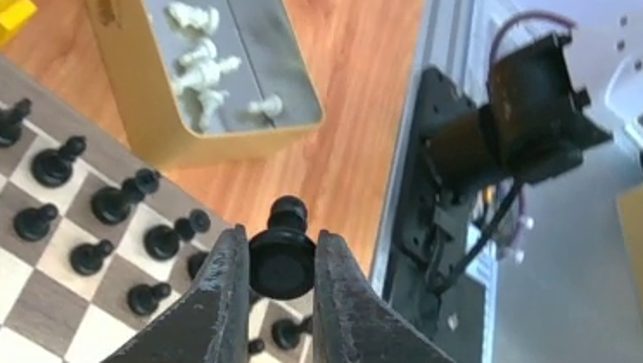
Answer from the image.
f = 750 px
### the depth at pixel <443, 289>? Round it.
around 0.56 m

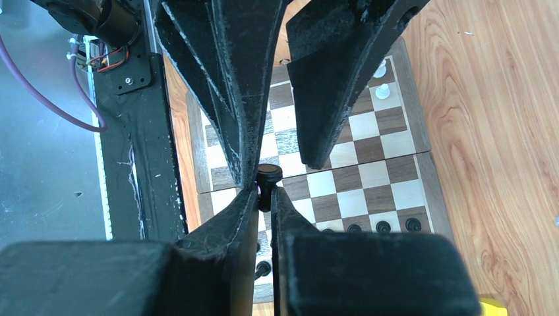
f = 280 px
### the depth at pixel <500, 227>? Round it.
around 0.31 m

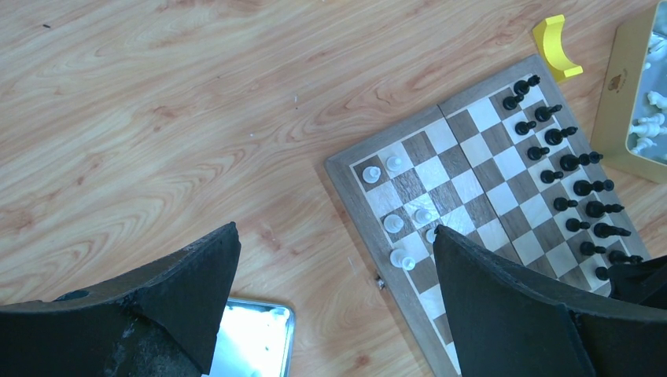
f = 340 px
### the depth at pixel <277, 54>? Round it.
around 0.39 m

